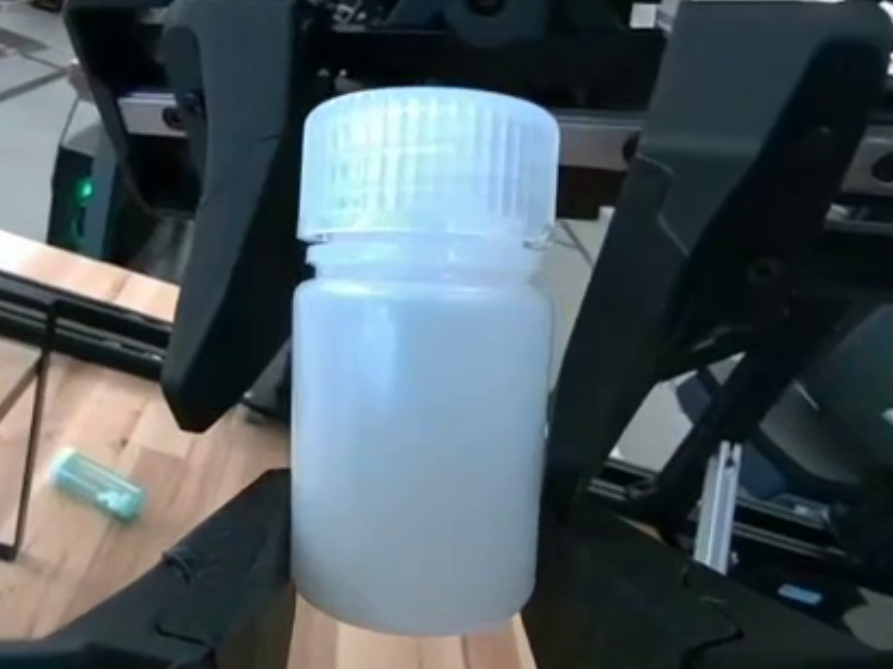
(1) Tell me how far into the scene the white cap located at 431,159 sits, measured from the camera. In centimetres, please. Format: JSON
Solution: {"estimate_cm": 8.1}
(2) How wide is the white cap located at 431,159, for grasping purposes, in centimetres? Format: JSON
Solution: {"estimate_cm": 1.7}
(3) I need the length of the white cap located at 431,159. In centimetres, please. Format: JSON
Solution: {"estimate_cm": 3.2}
